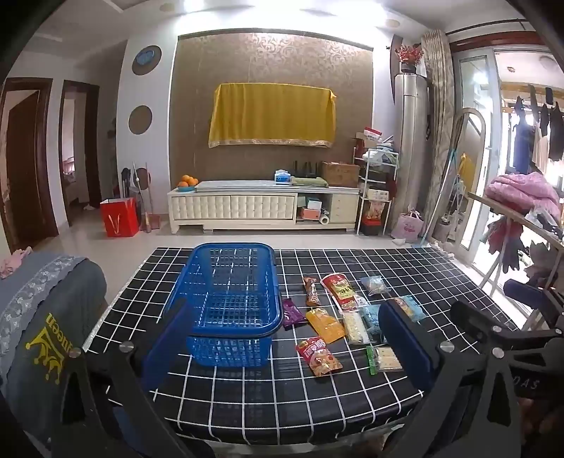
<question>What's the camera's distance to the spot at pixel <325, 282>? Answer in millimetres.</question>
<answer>572mm.</answer>
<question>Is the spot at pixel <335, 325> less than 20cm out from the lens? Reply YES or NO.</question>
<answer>NO.</answer>
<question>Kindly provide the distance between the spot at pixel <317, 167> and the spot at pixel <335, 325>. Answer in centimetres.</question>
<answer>189.1cm.</answer>
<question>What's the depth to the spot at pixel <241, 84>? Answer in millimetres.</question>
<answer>1614mm.</answer>
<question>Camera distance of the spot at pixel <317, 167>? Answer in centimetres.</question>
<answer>208.5cm.</answer>
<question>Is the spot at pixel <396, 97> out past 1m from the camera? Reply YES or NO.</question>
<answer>YES.</answer>
